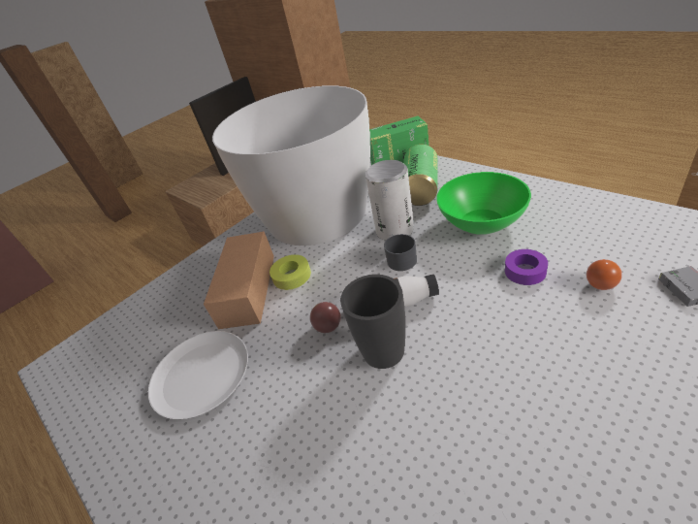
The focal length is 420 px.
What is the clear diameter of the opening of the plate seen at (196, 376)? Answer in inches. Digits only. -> 5.3
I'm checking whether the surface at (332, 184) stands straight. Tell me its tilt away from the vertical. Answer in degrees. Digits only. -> 8
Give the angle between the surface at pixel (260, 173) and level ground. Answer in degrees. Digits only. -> 85
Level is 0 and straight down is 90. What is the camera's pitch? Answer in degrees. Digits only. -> 40
